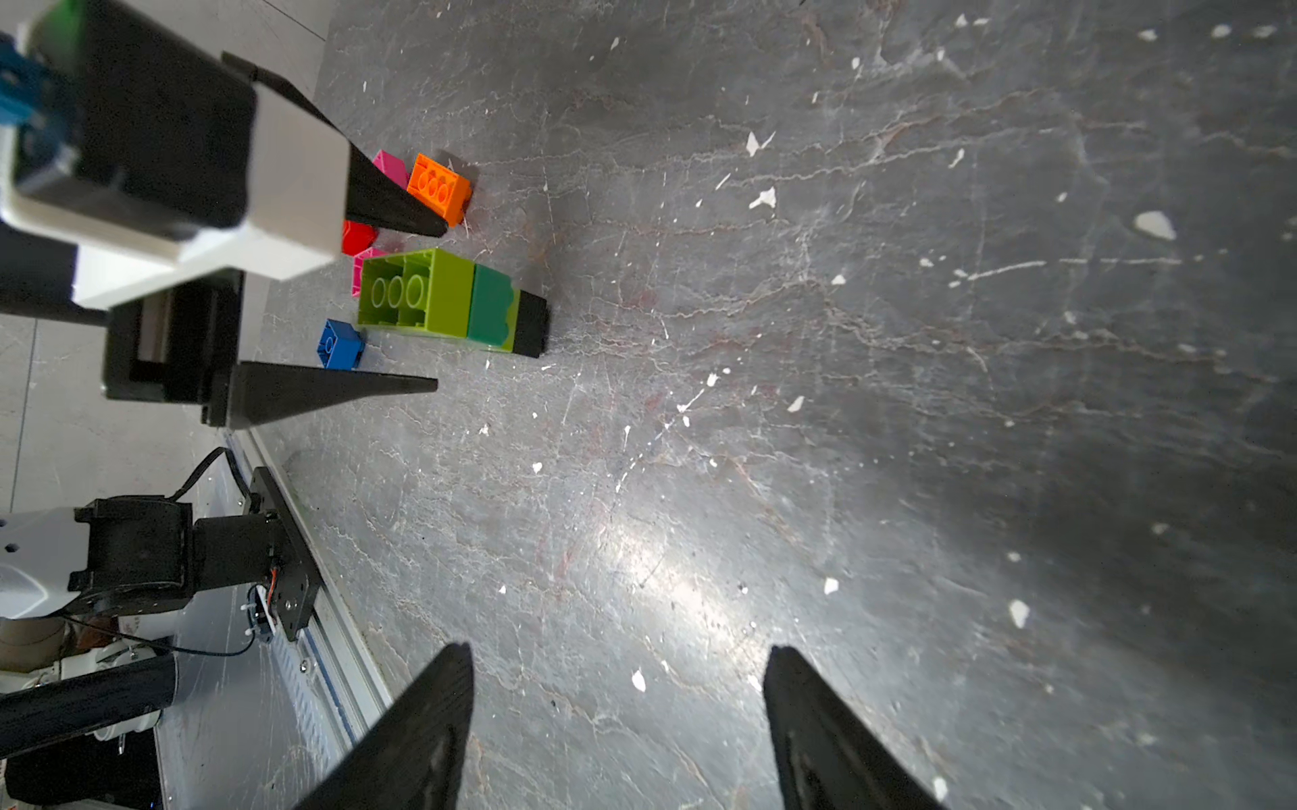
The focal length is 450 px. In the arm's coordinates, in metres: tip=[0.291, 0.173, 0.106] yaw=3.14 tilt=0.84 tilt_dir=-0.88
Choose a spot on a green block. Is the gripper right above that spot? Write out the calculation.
Green block: at (493, 288)
Where the gripper would land: (778, 582)
Offset right in the picture ≈ -0.111 m
Offset up in the picture ≈ 0.118 m
Picture right, in the arm's axes = (cos(yaw), sin(yaw)) = (cos(3.14), sin(3.14)) = (-1.000, 0.002)
Picture up, in the arm's axes = (-sin(yaw), cos(yaw)) = (-0.002, -1.000)
Move = offset right × picture right + offset up × picture up = -0.111 × (-1.000, 0.002) + 0.118 × (-0.002, -1.000) = (0.111, -0.118) m
Target = tip + move = (0.291, 0.173) + (0.111, -0.118) = (0.402, 0.055) m
Distance to move = √(0.111² + (-0.118)²) = 0.162 m
Lined up (within 0.02 m)? 0.162 ≥ 0.02, so no
